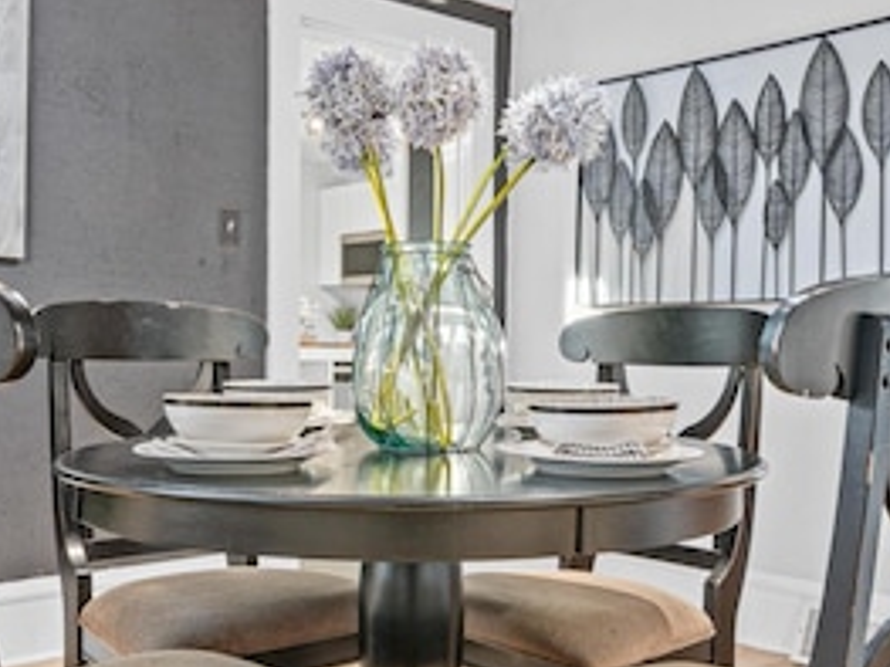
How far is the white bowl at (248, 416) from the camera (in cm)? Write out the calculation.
Endpoints: (163, 413), (314, 411)
Actual span ~ 18.7 cm
Span in the image = sqrt((314 - 163)**2 + (413 - 411)**2) = 151 px
Focal length ~ 1180 px
Depth = focal length * actual span / span in the image = 1180 * 18.7 / 151 = 146.1 cm
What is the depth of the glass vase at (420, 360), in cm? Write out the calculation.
Endpoints: (425, 241), (425, 454)
Actual span ~ 30.5 cm
Span in the image = 454 - 241 = 213 px
Depth = focal length * actual span / span in the image = 1180 * 30.5 / 213 = 169.0 cm
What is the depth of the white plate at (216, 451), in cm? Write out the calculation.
Endpoints: (132, 451), (322, 445)
Actual span ~ 23.5 cm
Span in the image = sqrt((322 - 132)**2 + (451 - 445)**2) = 190 px
Depth = focal length * actual span / span in the image = 1180 * 23.5 / 190 = 145.9 cm
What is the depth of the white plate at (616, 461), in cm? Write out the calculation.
Endpoints: (505, 454), (705, 451)
Actual span ~ 24.7 cm
Span in the image = sqrt((705 - 505)**2 + (454 - 451)**2) = 200 px
Depth = focal length * actual span / span in the image = 1180 * 24.7 / 200 = 145.7 cm
